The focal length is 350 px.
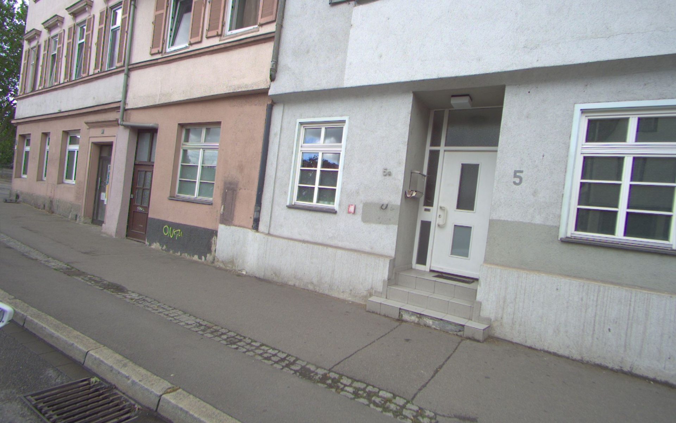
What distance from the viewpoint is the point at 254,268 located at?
7070 mm

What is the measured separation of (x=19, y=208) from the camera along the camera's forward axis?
12.8 m

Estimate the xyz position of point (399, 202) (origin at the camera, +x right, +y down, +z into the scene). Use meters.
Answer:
(0.97, -0.29, 5.64)

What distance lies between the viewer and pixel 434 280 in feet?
19.6

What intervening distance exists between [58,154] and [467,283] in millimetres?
14463

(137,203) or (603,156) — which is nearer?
(603,156)

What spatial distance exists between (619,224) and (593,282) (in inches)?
30.1

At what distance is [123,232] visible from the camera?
988cm

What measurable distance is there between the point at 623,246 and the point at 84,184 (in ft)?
44.4

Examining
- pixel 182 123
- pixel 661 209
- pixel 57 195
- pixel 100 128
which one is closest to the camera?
pixel 661 209

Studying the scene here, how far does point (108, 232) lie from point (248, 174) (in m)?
5.53

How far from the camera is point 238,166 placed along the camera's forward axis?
7541 mm

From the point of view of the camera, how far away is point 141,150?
32.4ft

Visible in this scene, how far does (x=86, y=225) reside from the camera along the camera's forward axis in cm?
1107

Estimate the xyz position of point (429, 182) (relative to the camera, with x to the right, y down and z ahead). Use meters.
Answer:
(1.66, -0.68, 6.42)

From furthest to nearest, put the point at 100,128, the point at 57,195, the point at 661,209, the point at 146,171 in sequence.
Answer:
1. the point at 57,195
2. the point at 100,128
3. the point at 146,171
4. the point at 661,209

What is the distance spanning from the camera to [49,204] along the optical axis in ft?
41.8

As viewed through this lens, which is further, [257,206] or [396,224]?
[257,206]

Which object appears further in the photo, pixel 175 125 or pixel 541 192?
pixel 175 125

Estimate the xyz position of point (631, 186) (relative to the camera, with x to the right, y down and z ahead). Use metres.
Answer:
(3.47, -0.40, 4.13)

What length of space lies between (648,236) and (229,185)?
7090 mm

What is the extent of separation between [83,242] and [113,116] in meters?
3.93

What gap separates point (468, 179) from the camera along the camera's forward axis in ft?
23.9
